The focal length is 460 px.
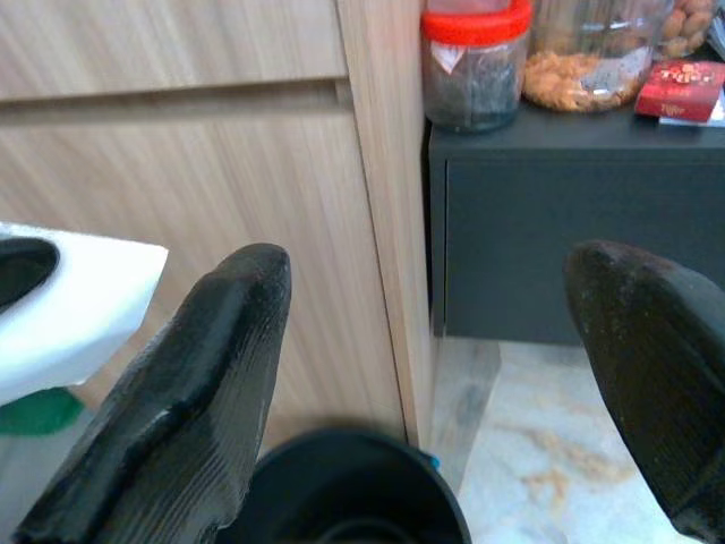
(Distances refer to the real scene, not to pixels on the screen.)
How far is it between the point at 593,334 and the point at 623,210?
472 mm

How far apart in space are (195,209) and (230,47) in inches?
5.44

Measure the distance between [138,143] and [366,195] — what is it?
157mm

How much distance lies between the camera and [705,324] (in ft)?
0.202

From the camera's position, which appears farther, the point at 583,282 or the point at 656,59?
the point at 656,59

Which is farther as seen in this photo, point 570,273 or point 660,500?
point 570,273

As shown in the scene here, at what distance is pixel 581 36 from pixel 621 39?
0.137 feet

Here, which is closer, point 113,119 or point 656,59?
point 113,119

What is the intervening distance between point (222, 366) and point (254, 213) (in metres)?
0.296

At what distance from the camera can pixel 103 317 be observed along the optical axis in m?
0.216

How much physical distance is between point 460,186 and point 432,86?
0.107 m

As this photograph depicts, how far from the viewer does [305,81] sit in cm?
27.1

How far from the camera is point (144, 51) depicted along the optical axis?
0.258m

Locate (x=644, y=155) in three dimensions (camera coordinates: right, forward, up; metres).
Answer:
(0.272, 0.443, 0.107)

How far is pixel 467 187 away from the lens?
1.634 ft

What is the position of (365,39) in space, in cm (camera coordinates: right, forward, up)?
(0.2, 24.9, 12.3)

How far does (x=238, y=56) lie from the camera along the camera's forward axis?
0.252 metres

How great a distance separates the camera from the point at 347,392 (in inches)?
22.19

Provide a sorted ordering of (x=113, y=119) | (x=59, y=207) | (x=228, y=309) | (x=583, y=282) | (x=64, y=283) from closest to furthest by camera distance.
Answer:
(x=228, y=309)
(x=583, y=282)
(x=64, y=283)
(x=113, y=119)
(x=59, y=207)

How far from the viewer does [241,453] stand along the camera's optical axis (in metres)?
0.069

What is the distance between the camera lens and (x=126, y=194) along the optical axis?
1.144 feet

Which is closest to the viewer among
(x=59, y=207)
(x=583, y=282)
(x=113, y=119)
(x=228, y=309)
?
(x=228, y=309)

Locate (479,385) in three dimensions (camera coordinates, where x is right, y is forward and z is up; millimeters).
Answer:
(218, 851, -220)
